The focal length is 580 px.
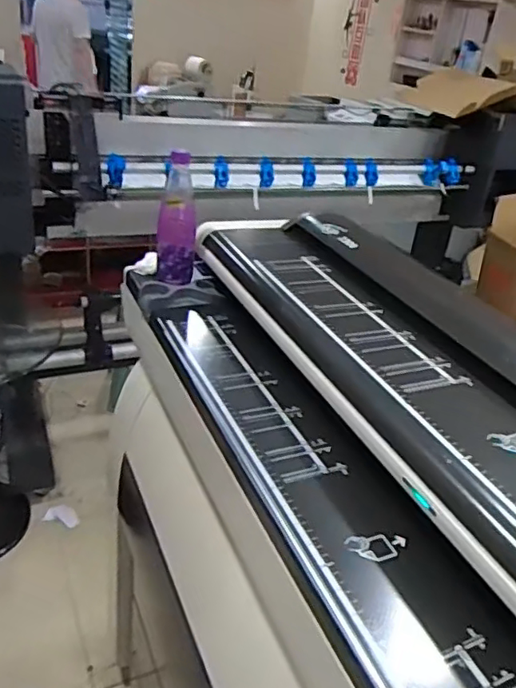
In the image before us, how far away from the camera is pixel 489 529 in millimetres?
499

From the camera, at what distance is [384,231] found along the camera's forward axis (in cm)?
244.9

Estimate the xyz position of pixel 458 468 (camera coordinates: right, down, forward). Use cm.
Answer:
(18.6, 11.6, 54.4)

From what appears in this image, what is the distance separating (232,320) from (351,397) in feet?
1.122

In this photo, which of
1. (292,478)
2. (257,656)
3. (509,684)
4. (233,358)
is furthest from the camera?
(233,358)

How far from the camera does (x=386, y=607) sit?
51.2cm

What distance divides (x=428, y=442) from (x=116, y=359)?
193.3 centimetres

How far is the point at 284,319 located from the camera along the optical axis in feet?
2.698

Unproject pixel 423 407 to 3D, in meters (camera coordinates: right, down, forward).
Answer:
(0.177, 0.067, 0.622)

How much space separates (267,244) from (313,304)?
246 millimetres

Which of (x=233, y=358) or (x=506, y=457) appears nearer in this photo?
(x=506, y=457)

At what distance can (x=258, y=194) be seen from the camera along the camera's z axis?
2.144 metres

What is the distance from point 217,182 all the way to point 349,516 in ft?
5.509

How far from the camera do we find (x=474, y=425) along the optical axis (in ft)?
1.968

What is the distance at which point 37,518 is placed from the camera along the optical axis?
235.6cm

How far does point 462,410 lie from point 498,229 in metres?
2.060

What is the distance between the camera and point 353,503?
2.021 feet

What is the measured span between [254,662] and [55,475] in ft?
6.140

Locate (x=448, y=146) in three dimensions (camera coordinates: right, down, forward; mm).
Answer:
(856, -887, 2590)

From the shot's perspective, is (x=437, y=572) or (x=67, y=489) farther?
(x=67, y=489)

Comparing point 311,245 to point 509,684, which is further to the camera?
point 311,245

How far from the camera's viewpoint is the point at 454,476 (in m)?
0.542

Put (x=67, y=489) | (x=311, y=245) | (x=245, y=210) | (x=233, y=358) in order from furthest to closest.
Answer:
(x=67, y=489) > (x=245, y=210) > (x=311, y=245) > (x=233, y=358)
